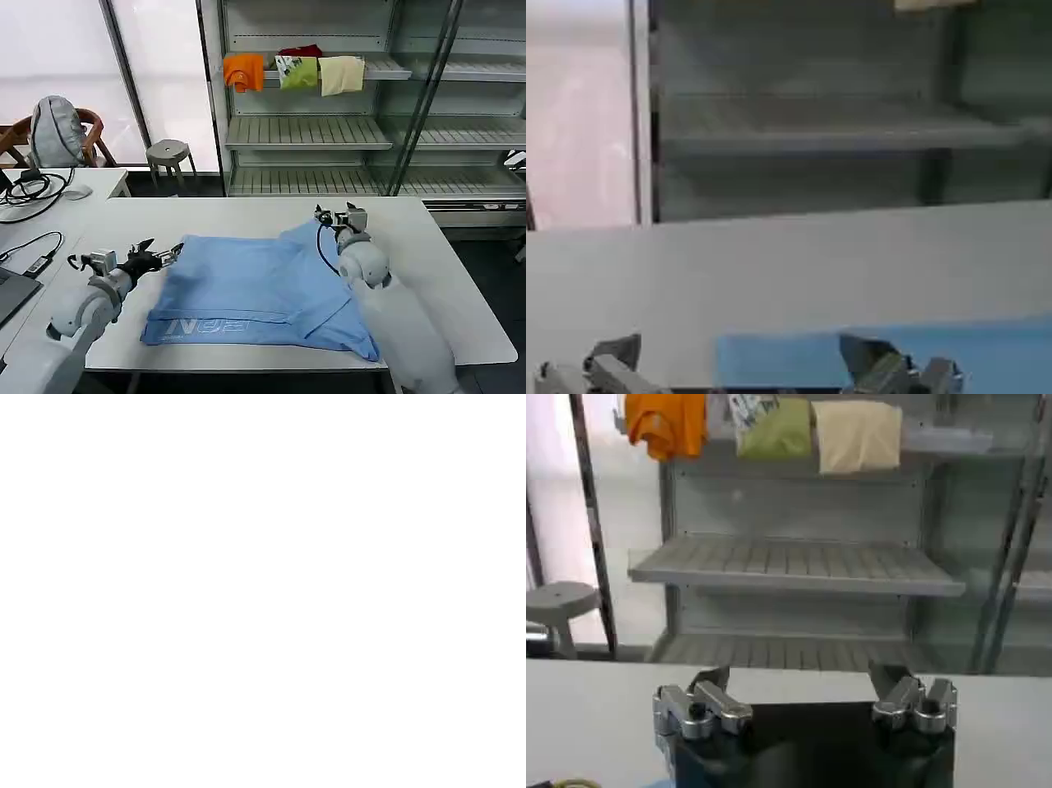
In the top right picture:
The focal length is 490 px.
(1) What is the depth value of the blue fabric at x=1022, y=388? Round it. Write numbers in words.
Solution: Thirty-three centimetres.
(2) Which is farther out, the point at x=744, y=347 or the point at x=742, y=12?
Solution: The point at x=742, y=12.
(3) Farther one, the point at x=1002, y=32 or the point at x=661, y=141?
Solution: The point at x=1002, y=32.
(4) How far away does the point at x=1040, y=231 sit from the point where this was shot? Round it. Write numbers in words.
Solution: Fifty-seven centimetres.
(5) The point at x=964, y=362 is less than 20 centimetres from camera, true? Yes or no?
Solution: No.
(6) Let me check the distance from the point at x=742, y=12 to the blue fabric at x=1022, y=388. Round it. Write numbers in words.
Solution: One hundred eighteen centimetres.
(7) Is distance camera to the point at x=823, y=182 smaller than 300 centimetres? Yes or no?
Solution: Yes.
